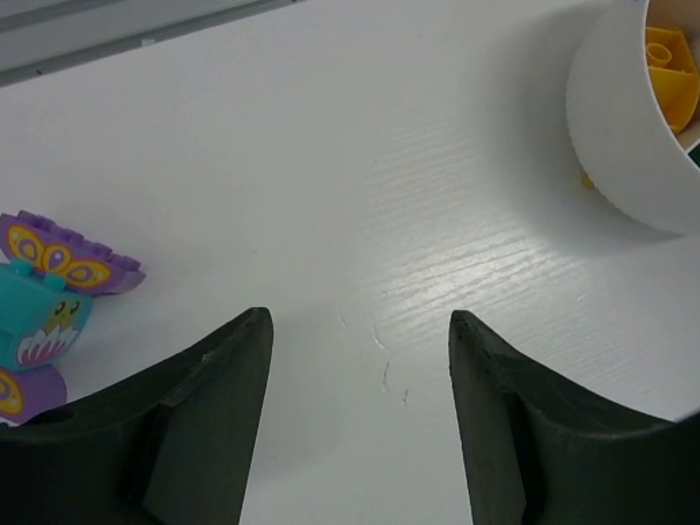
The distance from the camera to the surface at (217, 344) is 0.116 m.
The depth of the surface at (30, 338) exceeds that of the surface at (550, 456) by 0.171 m.
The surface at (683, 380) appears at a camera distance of 0.305 m.
